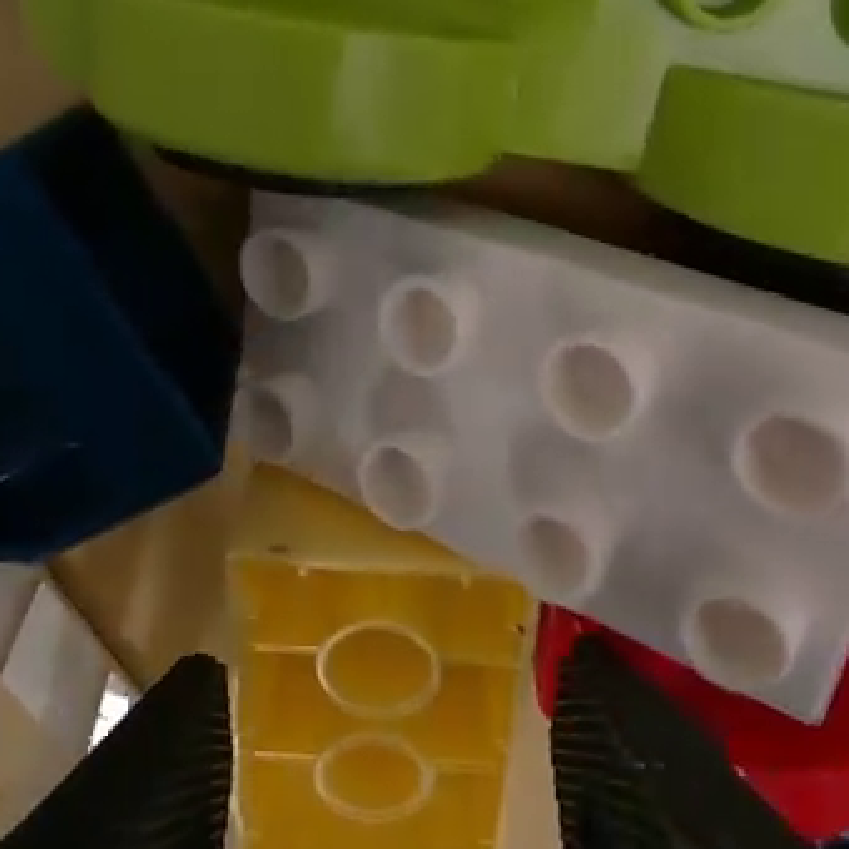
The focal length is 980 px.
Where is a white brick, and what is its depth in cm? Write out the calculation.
Location: (569, 399)
Edge pixels: (498, 570), (621, 250)
Apparent size = √((621 − 498)² + (570 − 250)²) = 343 px
Real size ≈ 3.1 cm
Distance = focal length × real size / apparent size = 980 × 3.1 / 343 = 8.9 cm
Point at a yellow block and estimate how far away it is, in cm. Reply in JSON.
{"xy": [376, 725], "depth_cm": 10.4}
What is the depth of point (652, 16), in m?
0.078
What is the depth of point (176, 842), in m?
0.072
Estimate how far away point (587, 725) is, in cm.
8.2
